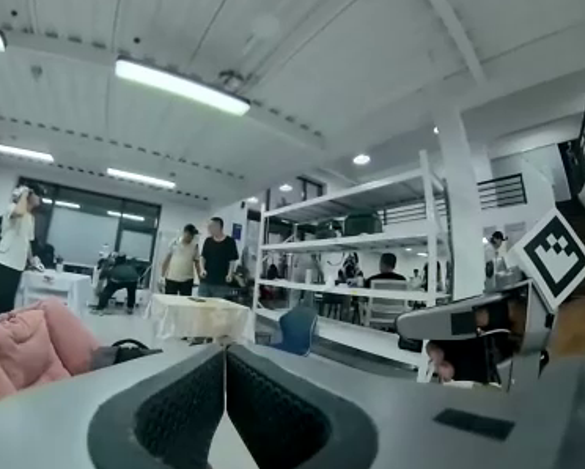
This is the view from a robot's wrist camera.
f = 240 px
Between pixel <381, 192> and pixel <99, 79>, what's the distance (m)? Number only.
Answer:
3.02
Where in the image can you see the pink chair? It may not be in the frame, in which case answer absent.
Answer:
<22, 358>
